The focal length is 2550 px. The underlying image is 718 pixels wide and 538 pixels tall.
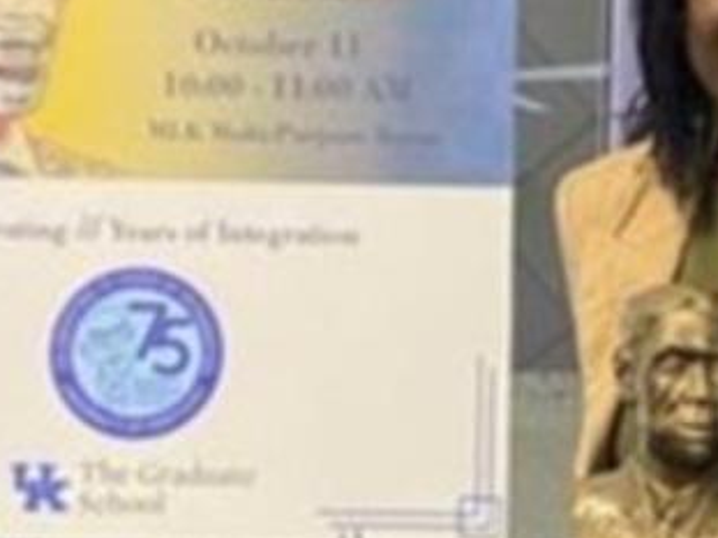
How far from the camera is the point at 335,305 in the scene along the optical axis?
239 cm

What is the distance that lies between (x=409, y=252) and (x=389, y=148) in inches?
3.9

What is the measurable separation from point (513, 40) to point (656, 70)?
10.7 inches

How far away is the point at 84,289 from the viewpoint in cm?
237

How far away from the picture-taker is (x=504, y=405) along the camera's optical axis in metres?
2.41

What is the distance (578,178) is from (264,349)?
1.18 feet

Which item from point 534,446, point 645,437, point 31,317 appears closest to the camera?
point 645,437

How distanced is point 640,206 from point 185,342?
0.48 meters

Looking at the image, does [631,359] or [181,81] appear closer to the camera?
[631,359]

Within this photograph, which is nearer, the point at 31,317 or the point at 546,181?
the point at 31,317

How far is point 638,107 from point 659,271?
21cm

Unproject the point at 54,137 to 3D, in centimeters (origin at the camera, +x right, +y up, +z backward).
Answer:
(-28, 12, -237)

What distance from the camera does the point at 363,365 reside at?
7.85ft

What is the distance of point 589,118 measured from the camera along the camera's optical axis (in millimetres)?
3567

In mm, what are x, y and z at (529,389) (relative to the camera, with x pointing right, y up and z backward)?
(235, -165, -3510)

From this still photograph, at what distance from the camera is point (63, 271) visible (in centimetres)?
237

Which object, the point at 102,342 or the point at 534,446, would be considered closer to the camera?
the point at 102,342

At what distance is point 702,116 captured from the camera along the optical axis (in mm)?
2166

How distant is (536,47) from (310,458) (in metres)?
1.27

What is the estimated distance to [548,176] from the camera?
11.7ft

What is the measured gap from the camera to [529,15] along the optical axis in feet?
11.5

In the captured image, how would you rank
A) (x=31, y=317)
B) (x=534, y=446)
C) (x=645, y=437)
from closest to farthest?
(x=645, y=437) < (x=31, y=317) < (x=534, y=446)

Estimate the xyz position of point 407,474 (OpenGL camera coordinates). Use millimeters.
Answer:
(46, -193, -2403)
